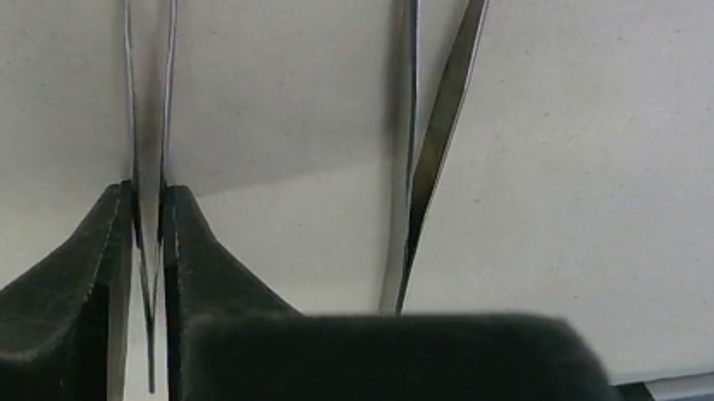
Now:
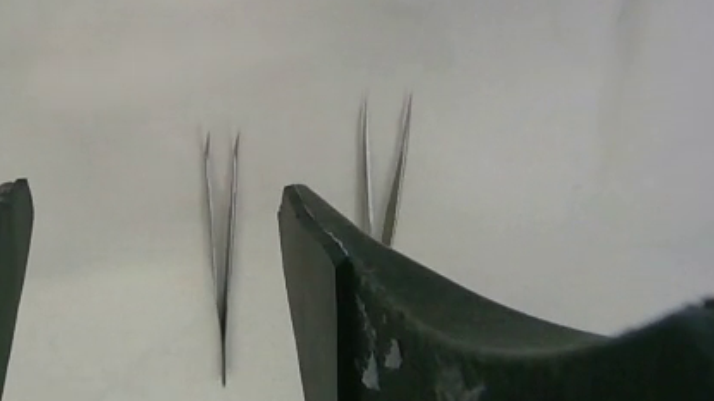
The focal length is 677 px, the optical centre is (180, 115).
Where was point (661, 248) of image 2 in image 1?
out of view
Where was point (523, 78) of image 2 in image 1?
out of view
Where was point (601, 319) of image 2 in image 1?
out of view
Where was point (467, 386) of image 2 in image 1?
on the gripper
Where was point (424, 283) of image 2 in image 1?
on the gripper
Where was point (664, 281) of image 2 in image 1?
out of view
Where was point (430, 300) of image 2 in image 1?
on the gripper
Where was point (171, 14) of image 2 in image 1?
out of view
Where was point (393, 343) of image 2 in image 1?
on the gripper
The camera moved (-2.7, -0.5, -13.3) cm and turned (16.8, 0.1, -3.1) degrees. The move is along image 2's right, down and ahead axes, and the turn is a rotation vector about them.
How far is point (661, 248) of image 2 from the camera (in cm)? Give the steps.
Same point in image 1: out of view, so can't triangulate
Estimated depth ~ 28.9 cm
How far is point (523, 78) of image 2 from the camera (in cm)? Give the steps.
Same point in image 1: out of view, so can't triangulate
Estimated depth ~ 25.9 cm
